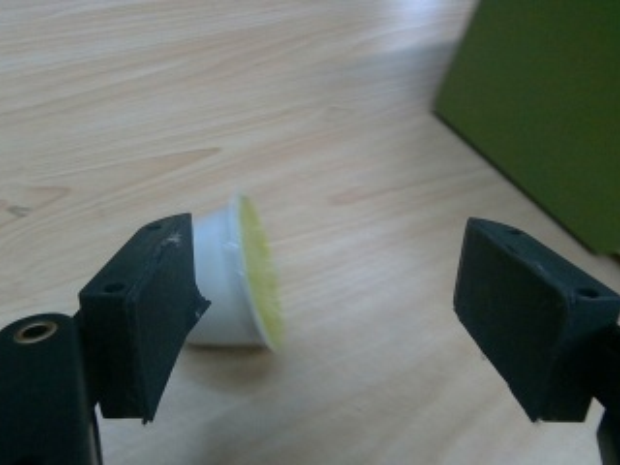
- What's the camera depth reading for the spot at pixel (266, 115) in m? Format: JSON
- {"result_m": 0.236}
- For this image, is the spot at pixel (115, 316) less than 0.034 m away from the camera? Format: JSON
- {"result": false}
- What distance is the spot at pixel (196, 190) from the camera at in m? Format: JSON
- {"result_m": 0.196}
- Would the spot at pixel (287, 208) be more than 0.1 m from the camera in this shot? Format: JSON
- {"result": true}
